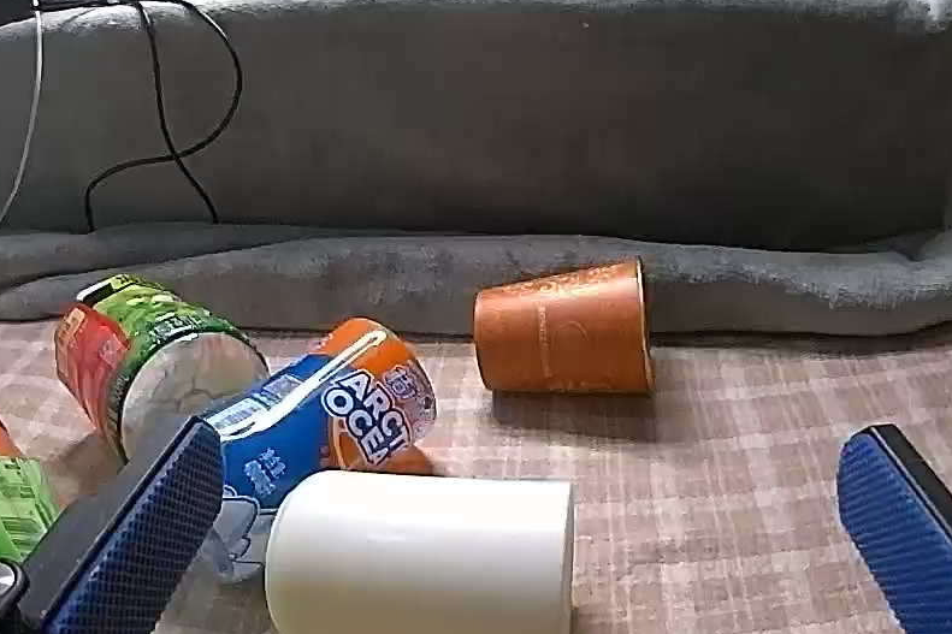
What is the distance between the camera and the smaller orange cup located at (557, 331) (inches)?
13.8 in from the camera.
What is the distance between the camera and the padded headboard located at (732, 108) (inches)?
16.8 in from the camera.
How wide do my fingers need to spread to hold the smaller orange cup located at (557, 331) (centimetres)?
Maybe 5.8 cm.
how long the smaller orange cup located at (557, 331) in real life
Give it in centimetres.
Looks like 8.4 cm.
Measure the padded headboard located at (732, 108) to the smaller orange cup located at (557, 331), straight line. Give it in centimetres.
They're about 17.6 cm apart.
